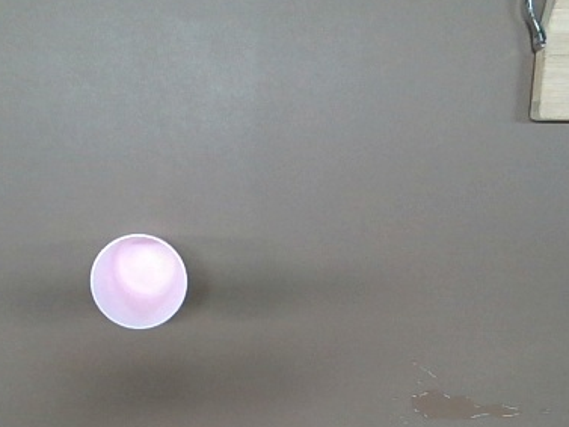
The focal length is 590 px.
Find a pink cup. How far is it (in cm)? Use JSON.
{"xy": [138, 276], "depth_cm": 53.7}
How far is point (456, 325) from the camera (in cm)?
57.4
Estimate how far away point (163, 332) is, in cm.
55.9
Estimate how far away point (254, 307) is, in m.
0.56
